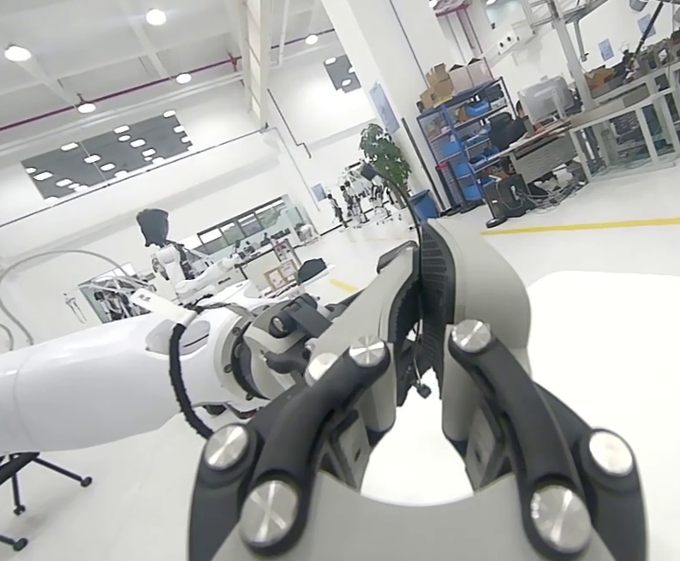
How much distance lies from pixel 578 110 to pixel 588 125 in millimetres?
568

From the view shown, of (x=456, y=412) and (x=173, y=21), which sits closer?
(x=456, y=412)

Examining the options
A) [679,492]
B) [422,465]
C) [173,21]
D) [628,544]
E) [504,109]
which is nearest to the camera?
[628,544]

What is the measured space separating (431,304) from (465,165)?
453.6 centimetres

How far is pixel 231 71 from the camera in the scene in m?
6.905

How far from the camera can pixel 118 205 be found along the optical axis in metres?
6.846

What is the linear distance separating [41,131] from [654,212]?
320.16 inches

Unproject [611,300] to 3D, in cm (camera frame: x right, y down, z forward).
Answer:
(41.7, 3.2, 51.5)

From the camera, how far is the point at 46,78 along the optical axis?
5.966 meters

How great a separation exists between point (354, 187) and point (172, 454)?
14.697 feet

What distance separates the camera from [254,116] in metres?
6.900

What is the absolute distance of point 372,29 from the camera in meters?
3.935

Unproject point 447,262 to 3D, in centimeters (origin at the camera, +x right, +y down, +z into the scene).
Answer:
(3.2, -0.5, 10.5)

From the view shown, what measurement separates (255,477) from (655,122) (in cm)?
438.5

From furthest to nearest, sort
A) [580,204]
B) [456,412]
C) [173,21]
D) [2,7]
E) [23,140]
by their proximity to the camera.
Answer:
[23,140], [173,21], [2,7], [580,204], [456,412]

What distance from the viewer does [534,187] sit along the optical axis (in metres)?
3.750

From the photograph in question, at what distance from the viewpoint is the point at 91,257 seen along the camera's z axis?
6.881 m

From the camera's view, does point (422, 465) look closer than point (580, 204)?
Yes

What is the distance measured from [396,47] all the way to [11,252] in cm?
638.8

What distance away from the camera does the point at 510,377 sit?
0.073 meters

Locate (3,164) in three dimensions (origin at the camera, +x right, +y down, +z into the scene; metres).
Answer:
(-4.802, -1.784, 6.683)

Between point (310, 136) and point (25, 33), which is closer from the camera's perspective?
point (25, 33)

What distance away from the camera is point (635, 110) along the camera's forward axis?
9.946ft
